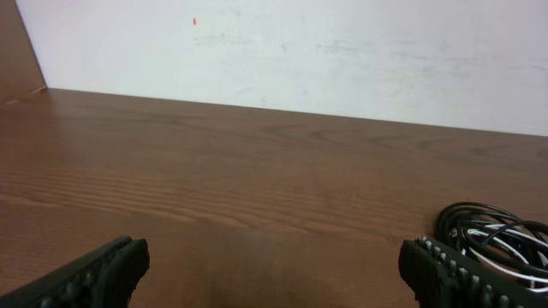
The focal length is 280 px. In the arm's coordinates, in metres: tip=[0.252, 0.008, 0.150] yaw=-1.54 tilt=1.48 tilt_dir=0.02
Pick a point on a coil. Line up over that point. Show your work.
Coil: pixel (491, 235)
Going straight down, the gripper lands: below the picture
Error right in the picture ~ 0.260 m
Error up in the picture ~ 0.156 m
Picture right, in the arm's axes = (cos(yaw), sin(yaw)) = (cos(-1.54), sin(-1.54)) = (0.031, -1.000)
Picture up, in the arm's axes = (-sin(yaw), cos(yaw)) = (1.000, 0.031)
Move = error right * picture right + error up * picture up = 0.260 * (0.031, -1.000) + 0.156 * (1.000, 0.031) = (0.164, -0.255) m
New position = tip + move = (0.252, 0.008) + (0.164, -0.255) = (0.416, -0.247) m
Distance to move = sqrt(0.164**2 + (-0.255)**2) = 0.303 m
Lined up before moving (within 0.02 m)? 0.303 >= 0.02, so no
